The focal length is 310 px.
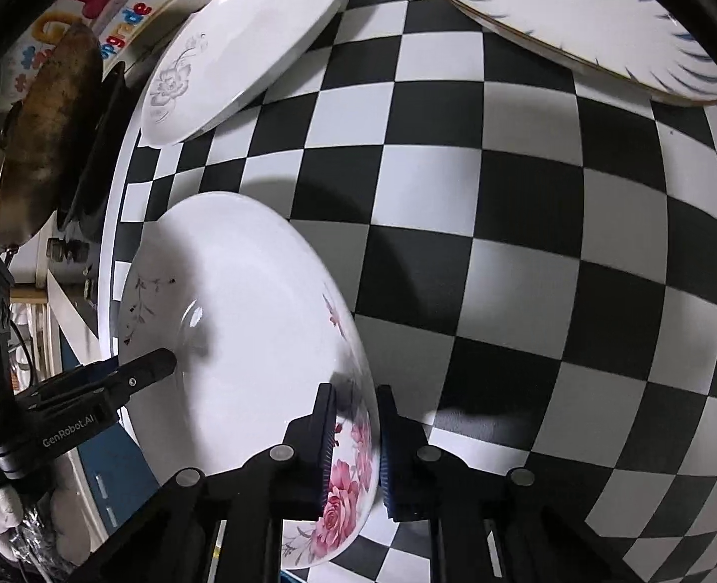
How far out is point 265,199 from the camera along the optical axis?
0.164 metres

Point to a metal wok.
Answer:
(31,145)

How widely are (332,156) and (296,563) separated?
8.08 inches

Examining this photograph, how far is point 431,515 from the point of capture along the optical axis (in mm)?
59

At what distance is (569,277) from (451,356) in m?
0.060

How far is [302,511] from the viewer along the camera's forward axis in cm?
6.0

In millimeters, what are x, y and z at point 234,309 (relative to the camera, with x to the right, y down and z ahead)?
(-71, 9, 164)

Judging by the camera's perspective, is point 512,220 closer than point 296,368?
Yes

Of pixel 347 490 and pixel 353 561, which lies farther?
pixel 353 561

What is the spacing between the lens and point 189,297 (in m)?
0.179

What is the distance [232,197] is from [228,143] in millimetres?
92

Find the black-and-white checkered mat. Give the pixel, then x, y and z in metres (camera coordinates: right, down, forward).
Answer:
(530, 236), at (0.068, -0.023, 0.107)

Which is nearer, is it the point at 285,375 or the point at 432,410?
the point at 432,410

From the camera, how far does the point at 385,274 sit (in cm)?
13.3

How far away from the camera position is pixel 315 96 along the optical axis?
0.152 m

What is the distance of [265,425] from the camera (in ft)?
0.505

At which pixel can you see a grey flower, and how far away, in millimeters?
(172, 85), 209 millimeters

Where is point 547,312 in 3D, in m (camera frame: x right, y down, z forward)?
(0.074, 0.007, 0.103)

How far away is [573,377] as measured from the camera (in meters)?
0.097

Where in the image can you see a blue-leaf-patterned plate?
(594, 26)

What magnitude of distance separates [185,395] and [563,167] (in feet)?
0.839
